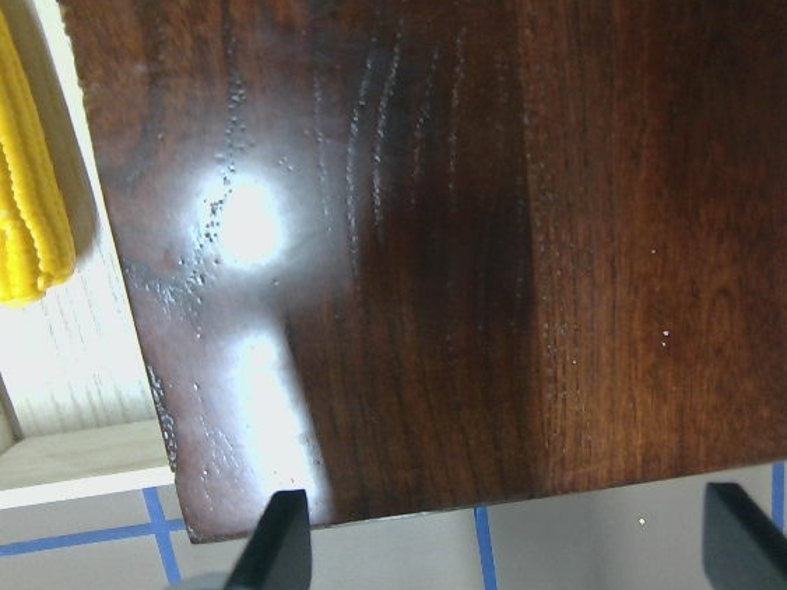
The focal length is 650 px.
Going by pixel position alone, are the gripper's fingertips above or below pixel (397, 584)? Above.
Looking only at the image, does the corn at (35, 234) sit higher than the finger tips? Yes.
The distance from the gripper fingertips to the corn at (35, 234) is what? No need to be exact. 9 inches.
